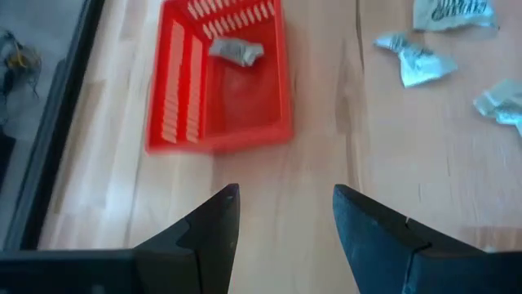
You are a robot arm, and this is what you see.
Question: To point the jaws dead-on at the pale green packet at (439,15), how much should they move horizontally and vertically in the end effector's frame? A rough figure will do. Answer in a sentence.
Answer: Move the gripper 5 in to the right and 3 in up.

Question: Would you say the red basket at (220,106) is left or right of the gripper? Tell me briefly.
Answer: Easy: left.

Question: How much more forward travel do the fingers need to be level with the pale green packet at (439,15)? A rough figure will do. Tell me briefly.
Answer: About 4 in along the axis.

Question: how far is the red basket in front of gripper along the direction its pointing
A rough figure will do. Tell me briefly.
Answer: 6 in along the approach axis.

